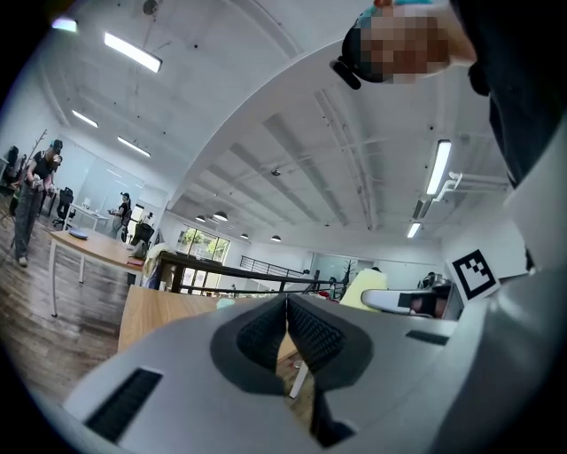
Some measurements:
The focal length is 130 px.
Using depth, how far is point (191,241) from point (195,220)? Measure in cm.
roughly 106.0cm
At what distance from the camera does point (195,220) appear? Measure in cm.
roughly 589.1cm
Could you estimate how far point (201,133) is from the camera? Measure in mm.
roughly 2560mm
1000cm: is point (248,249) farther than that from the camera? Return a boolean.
false
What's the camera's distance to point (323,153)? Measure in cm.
roughly 262.5cm
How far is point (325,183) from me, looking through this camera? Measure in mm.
roughly 3623mm
